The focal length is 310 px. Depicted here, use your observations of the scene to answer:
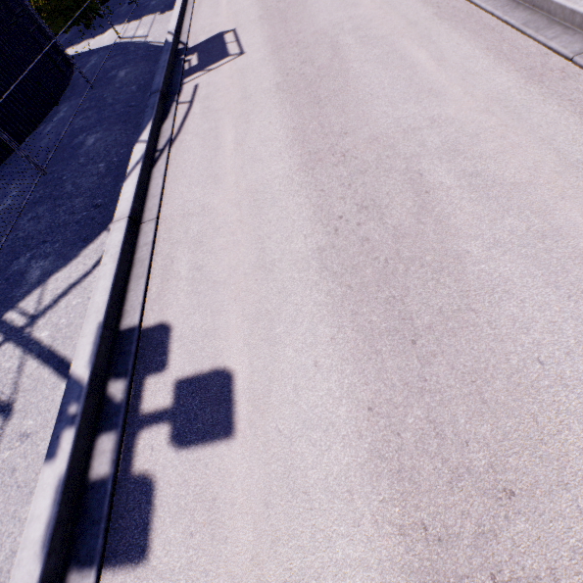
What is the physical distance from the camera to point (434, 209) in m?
3.77

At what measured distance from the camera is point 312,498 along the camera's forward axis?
2.58m

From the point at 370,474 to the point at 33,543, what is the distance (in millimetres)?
3126

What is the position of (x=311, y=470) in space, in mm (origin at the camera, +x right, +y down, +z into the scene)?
(168, 1553, 2690)

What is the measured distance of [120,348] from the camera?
4.08m

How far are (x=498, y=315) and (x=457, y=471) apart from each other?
1.42 m

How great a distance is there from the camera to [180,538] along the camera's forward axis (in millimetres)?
2722

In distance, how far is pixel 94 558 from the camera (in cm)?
278

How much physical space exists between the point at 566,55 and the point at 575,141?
1.77 m

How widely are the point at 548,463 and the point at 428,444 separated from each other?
0.78 meters

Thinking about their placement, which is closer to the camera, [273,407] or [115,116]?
[273,407]

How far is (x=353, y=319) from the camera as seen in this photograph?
10.9ft

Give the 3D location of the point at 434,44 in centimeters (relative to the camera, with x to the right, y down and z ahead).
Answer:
(256, -443, 573)

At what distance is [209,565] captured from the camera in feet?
8.35

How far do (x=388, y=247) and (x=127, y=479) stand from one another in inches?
148

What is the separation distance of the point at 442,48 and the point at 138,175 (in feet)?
19.6

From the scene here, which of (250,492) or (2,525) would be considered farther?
(2,525)

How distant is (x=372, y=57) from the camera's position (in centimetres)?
620

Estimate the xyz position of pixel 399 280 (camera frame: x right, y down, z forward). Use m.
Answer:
(1.16, -0.11, 3.41)

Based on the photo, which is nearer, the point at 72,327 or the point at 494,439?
the point at 494,439

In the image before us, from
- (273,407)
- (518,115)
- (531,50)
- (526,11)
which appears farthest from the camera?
(526,11)

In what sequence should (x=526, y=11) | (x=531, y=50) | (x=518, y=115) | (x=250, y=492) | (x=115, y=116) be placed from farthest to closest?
(x=115, y=116), (x=526, y=11), (x=531, y=50), (x=518, y=115), (x=250, y=492)

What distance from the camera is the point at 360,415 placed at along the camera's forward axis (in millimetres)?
2803
